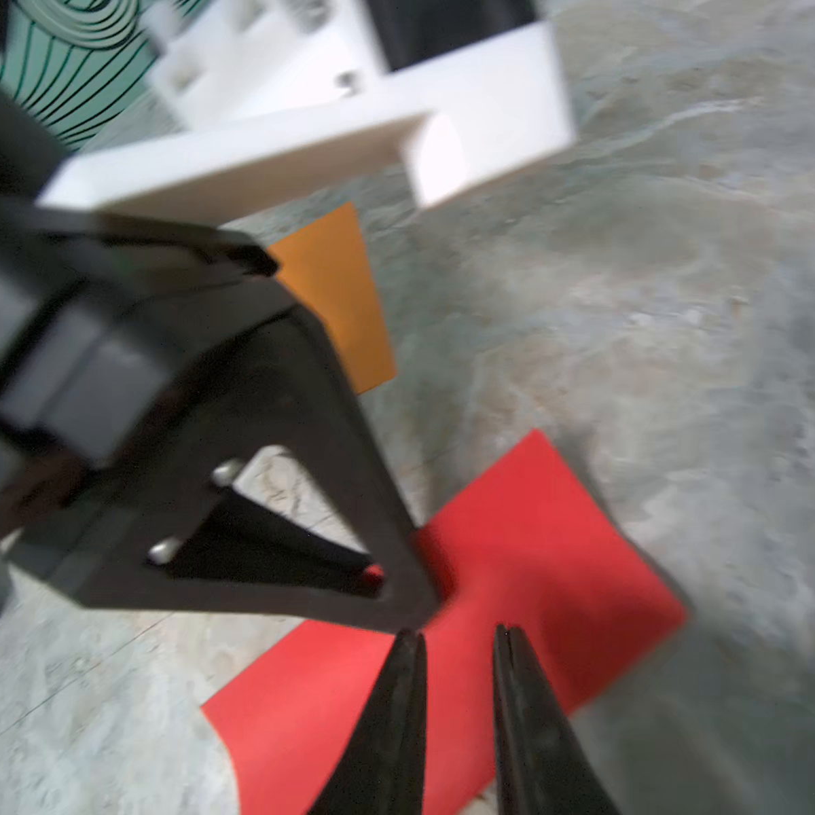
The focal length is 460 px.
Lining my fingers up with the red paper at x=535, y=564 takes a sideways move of 0.022m right.
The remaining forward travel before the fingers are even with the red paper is 0.031m.
